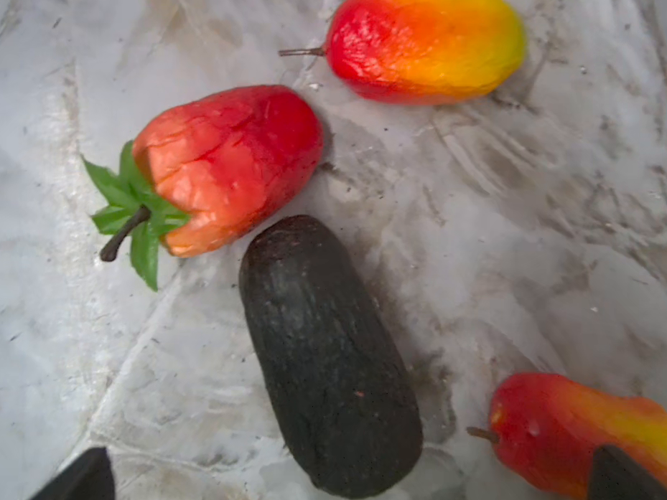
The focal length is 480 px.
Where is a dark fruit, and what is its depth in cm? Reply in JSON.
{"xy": [329, 360], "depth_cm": 15.3}
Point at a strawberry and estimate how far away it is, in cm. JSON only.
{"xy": [228, 166], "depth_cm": 15.5}
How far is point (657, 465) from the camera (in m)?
0.171
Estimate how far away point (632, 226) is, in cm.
22.2
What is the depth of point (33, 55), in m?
0.191
